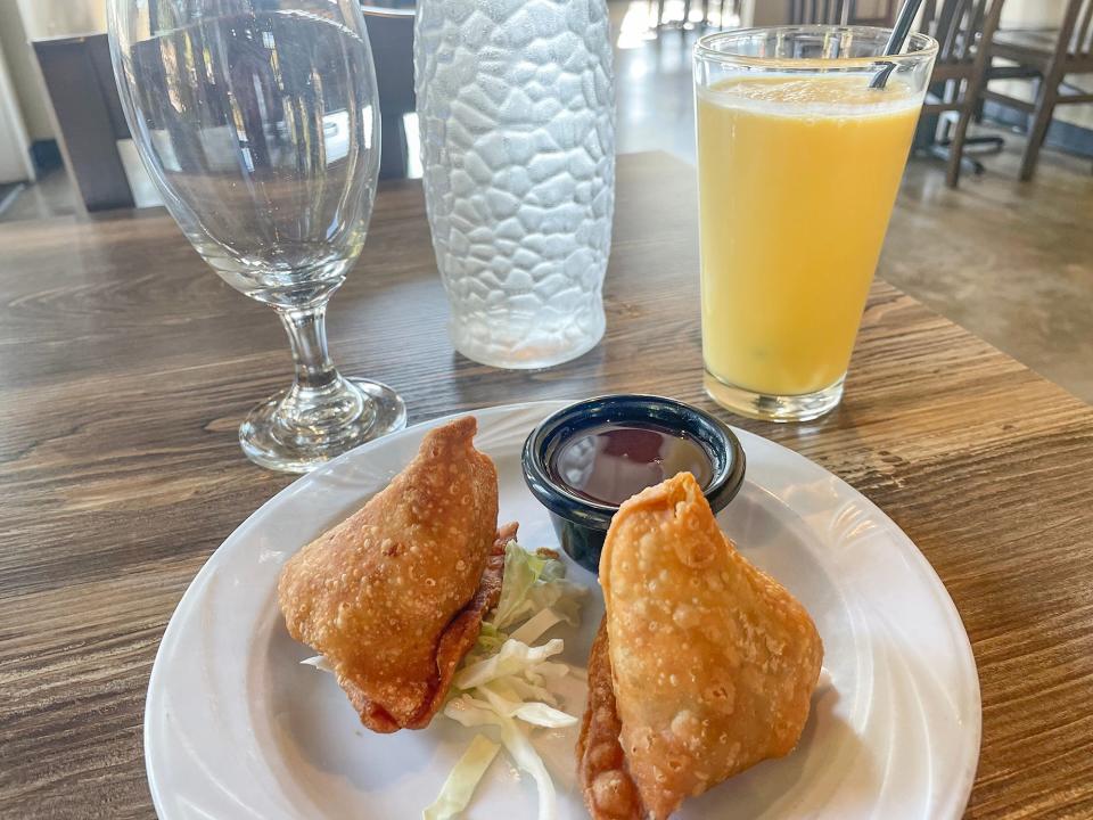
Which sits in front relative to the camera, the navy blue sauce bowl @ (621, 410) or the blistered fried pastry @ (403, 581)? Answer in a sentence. The blistered fried pastry is nearer.
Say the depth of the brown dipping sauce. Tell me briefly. Around 0.359 metres.
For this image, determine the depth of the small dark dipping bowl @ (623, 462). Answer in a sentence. It's roughly 0.358 metres from the lens.
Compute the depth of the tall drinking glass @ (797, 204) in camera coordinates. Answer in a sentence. The tall drinking glass @ (797, 204) sits about 0.387 metres away.
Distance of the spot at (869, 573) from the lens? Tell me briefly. About 0.331 metres.
